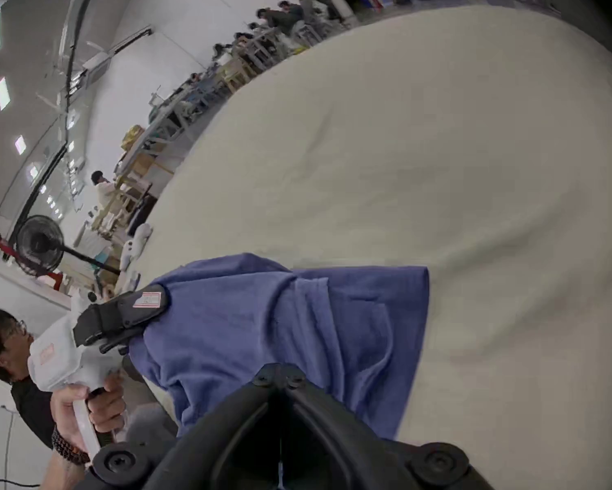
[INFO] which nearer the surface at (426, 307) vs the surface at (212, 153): surface at (426, 307)
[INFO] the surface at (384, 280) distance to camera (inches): 7.2
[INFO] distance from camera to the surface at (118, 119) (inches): 265.9
